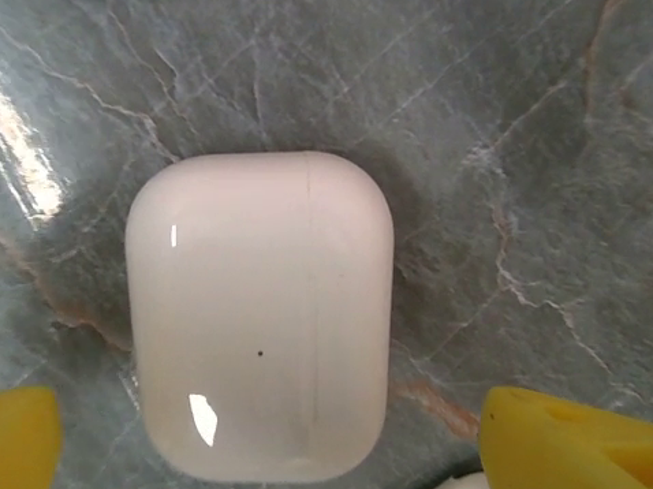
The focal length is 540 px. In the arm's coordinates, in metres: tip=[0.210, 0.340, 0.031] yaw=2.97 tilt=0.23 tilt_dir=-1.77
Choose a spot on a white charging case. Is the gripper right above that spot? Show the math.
White charging case: pixel (260, 252)
Spot straight below the gripper: (269, 410)
Gap right in the image ~ -0.002 m
Gap up in the image ~ 0.029 m
Image right, in the arm's axes = (cos(yaw), sin(yaw)) = (cos(2.97), sin(2.97)) = (-0.985, 0.171)
Image up, in the arm's axes = (-sin(yaw), cos(yaw)) = (-0.171, -0.985)
Move = gap right * image right + gap up * image up = -0.002 * (-0.985, 0.171) + 0.029 * (-0.171, -0.985) = (-0.003, -0.029) m
Goal = tip + move = (0.210, 0.340) + (-0.003, -0.029) = (0.207, 0.311) m
Distance to move = sqrt((-0.003)**2 + (-0.029)**2) = 0.029 m
Lined up (within 0.02 m)? 0.029 >= 0.02, so no
